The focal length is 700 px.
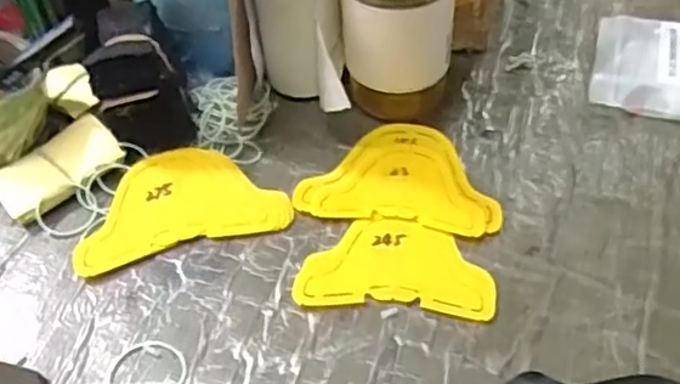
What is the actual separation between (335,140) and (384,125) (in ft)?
0.135

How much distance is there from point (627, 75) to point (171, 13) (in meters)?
0.358

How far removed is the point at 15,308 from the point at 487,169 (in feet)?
1.118

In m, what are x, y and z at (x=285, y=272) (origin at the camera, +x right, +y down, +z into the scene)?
(-0.036, 0.054, 0.472)

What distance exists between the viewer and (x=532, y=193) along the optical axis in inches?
19.63

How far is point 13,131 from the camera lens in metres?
0.519

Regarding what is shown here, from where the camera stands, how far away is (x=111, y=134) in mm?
535

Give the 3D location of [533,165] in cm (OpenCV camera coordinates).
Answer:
(14.3, -1.9, 51.5)

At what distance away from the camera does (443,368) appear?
0.418 meters

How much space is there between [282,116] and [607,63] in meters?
0.264

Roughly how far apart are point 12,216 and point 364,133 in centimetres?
26.6

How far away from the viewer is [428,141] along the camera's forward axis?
53.3 centimetres

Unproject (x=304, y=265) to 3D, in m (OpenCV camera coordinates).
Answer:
(-0.024, 0.049, 0.468)

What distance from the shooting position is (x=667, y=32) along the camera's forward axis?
562mm

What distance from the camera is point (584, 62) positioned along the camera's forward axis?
0.579m

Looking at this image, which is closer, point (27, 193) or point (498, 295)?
point (498, 295)

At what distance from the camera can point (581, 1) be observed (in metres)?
0.631

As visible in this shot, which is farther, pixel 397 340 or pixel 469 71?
pixel 469 71

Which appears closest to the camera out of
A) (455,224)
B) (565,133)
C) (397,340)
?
(397,340)

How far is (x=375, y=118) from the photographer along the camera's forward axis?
558 millimetres

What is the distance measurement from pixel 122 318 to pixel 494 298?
241 mm

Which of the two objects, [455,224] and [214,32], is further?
[214,32]

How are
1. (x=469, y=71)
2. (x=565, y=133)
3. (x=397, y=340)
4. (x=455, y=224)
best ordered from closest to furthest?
1. (x=397, y=340)
2. (x=455, y=224)
3. (x=565, y=133)
4. (x=469, y=71)
